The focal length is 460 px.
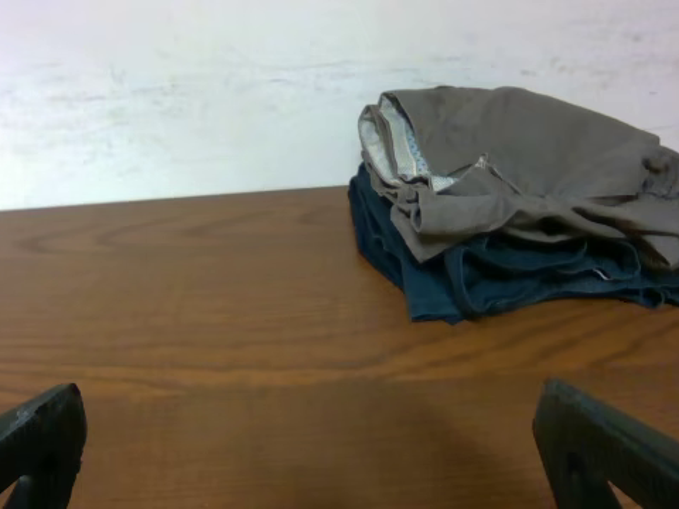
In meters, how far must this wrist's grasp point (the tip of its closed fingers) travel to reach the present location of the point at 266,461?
0.20

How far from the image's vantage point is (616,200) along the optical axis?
1.182 feet

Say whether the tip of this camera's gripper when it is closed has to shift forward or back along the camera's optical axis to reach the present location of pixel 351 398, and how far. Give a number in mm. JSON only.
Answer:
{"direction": "forward", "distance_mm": 219}

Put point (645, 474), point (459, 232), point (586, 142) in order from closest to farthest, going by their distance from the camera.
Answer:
1. point (645, 474)
2. point (459, 232)
3. point (586, 142)

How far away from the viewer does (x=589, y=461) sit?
82mm

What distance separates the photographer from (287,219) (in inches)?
21.38

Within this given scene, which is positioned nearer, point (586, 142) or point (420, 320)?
point (420, 320)

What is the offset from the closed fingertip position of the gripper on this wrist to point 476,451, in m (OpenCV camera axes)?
(0.087, 0.082, 0.182)

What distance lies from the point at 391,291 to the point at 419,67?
295 millimetres

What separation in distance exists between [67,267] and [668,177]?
22.14 inches

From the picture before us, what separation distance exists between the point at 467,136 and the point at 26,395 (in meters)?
0.44

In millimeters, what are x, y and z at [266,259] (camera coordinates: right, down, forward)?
(-76, 5, 469)

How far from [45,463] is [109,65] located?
55.6 cm

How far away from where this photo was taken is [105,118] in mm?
549

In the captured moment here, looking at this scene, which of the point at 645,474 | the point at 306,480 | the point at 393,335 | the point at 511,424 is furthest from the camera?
the point at 393,335

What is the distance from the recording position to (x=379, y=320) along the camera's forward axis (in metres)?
0.38

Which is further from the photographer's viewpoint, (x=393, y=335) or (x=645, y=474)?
(x=393, y=335)

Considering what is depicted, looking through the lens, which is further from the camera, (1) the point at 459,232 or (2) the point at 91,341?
(2) the point at 91,341

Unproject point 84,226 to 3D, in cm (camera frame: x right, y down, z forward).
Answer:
(-31.8, -3.4, 54.8)

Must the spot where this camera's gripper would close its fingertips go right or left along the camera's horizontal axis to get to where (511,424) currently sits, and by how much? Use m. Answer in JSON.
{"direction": "right", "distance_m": 0.113}

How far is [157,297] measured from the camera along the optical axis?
0.42 meters

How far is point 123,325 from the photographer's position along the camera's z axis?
1.262ft

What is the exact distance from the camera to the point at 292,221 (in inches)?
21.23

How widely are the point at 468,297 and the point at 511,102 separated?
0.25 metres

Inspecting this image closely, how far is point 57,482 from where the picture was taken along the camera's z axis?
0.08m

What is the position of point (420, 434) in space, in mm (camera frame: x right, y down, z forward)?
(50, 111, 287)

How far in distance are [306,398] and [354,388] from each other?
0.03 metres
